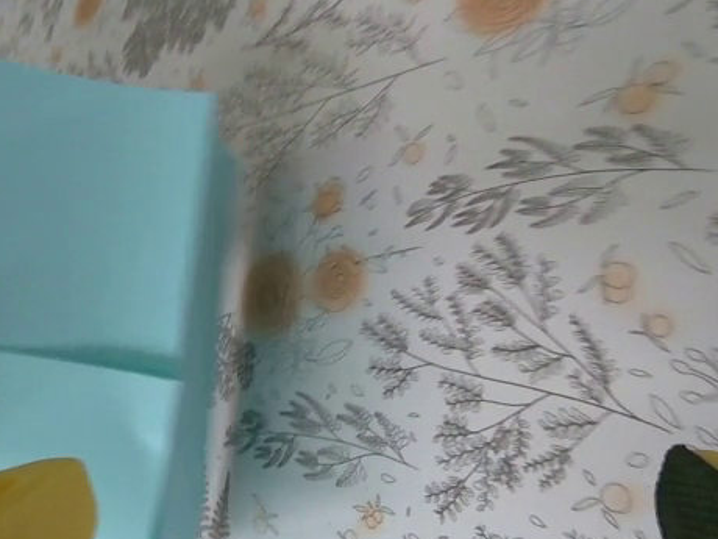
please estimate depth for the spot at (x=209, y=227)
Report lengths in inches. About 9.0 in from the camera.
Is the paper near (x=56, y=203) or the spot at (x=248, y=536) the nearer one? It's the paper near (x=56, y=203).
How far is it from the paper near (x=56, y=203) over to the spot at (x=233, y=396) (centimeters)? approx 13.7 cm
